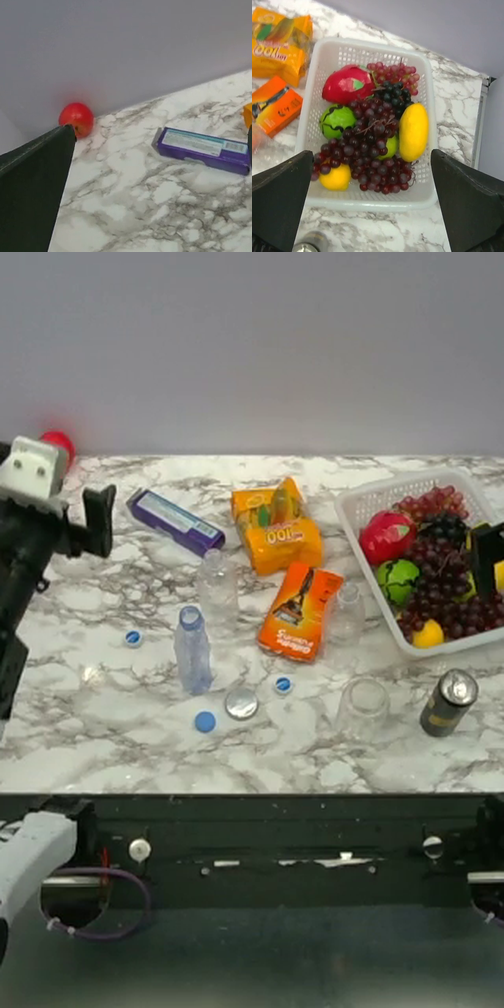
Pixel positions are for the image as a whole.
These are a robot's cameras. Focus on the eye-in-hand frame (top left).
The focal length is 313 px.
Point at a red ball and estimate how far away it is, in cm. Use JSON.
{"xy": [76, 116], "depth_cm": 69.9}
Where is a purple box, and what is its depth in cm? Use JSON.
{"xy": [202, 148], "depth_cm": 61.0}
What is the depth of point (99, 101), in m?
0.752
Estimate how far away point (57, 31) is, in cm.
59.8
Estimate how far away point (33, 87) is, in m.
0.675
